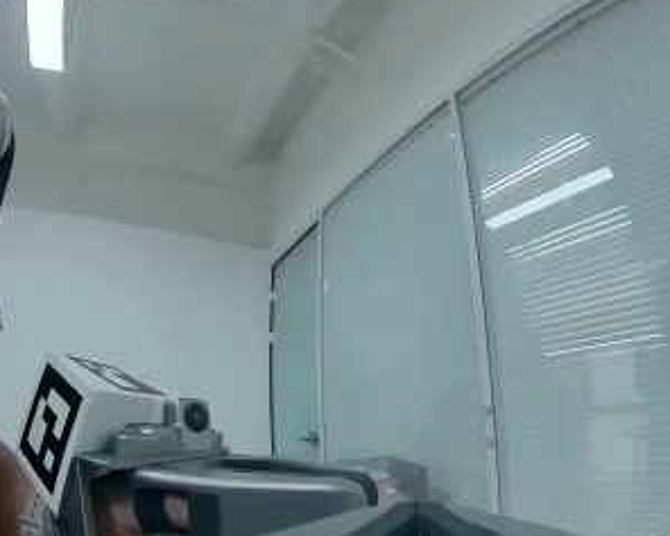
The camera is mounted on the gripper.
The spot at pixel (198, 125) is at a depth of 300.9 cm.
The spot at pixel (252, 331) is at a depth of 269.0 cm.
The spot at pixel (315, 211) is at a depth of 224.5 cm.
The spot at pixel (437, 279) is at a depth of 116.6 cm.
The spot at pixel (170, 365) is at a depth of 241.5 cm.
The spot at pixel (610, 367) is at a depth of 60.1 cm.
